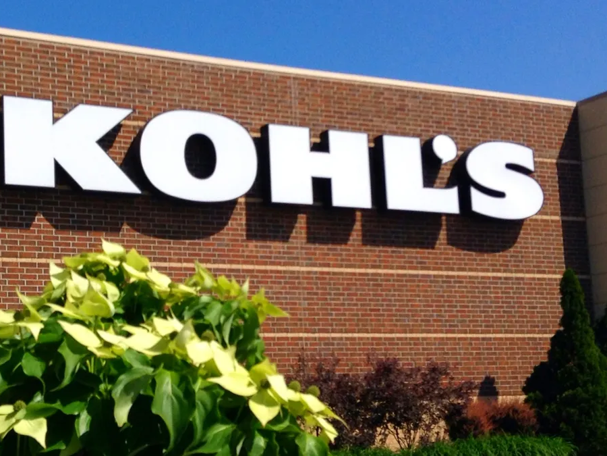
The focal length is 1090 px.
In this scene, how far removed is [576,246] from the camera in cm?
2153

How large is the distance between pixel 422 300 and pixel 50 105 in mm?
7405

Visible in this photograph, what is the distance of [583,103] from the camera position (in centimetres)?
2204

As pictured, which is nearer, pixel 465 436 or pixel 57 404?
pixel 57 404

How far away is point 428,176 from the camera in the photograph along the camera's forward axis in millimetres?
19859

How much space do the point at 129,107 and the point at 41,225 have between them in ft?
8.08

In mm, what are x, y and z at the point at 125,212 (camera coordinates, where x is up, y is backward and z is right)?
(242, -16999, -2786)

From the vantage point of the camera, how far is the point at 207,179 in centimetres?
1744

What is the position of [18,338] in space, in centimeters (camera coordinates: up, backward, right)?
(-45, -444, -117)

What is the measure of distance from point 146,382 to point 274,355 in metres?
13.9

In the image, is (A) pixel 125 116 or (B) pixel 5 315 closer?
(B) pixel 5 315

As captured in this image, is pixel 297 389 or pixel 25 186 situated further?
pixel 25 186

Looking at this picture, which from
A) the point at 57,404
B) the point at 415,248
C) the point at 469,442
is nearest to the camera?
the point at 57,404

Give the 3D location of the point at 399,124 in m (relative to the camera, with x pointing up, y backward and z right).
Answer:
(1.87, -19.83, 1.74)

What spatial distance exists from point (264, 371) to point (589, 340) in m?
15.0

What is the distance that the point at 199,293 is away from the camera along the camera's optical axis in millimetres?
5274

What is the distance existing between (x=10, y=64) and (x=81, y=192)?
2.21 metres

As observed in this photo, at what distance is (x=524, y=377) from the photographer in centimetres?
2018

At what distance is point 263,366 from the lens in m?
4.31

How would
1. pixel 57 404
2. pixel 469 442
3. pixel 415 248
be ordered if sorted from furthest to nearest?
pixel 415 248 → pixel 469 442 → pixel 57 404

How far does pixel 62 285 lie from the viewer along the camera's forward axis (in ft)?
15.6

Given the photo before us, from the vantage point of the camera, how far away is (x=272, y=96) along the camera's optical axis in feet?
61.3

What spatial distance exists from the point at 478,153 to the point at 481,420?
5.16 metres
